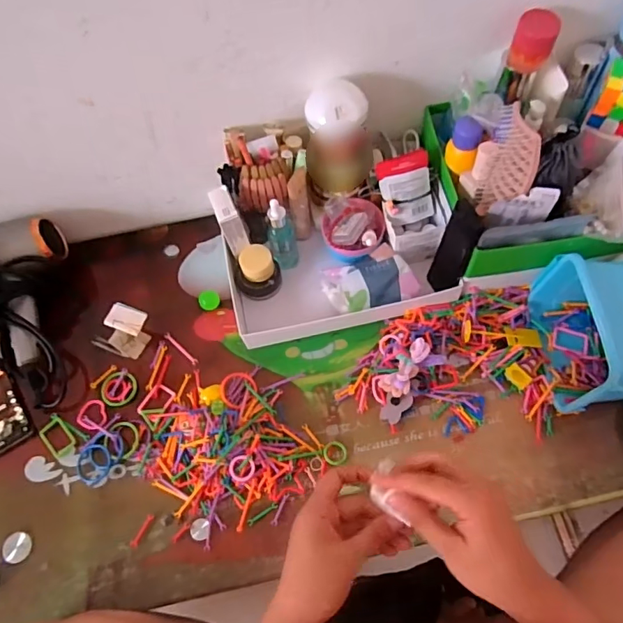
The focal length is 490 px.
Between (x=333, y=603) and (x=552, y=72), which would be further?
(x=552, y=72)

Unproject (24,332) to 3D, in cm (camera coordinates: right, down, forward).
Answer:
(-37.5, 3.0, 66.1)

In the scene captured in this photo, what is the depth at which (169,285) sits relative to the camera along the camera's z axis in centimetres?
73.4

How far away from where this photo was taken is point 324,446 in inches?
23.70

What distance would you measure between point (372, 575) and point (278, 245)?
1.840 feet

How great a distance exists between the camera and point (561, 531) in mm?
1101

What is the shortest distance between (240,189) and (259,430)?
307 millimetres

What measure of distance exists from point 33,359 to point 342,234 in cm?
43.4

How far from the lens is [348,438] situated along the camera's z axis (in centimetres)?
60.8

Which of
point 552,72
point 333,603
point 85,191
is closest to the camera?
point 333,603

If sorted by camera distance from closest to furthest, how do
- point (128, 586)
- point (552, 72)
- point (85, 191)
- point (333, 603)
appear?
1. point (333, 603)
2. point (128, 586)
3. point (552, 72)
4. point (85, 191)

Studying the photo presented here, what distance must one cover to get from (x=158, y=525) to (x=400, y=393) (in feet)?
1.09

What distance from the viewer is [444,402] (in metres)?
0.61

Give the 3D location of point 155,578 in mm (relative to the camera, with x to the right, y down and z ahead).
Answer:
(-180, 310, 548)

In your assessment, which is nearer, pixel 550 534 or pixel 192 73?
pixel 192 73

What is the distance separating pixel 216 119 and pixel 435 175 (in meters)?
0.29

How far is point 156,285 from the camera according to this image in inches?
29.13

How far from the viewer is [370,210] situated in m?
0.69

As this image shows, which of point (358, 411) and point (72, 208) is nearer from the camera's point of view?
point (358, 411)

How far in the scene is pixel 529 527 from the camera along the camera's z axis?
1148 millimetres

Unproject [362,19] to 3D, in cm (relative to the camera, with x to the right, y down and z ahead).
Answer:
(5.9, -32.7, 59.2)

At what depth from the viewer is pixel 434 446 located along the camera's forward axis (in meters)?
0.60

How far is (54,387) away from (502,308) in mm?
600
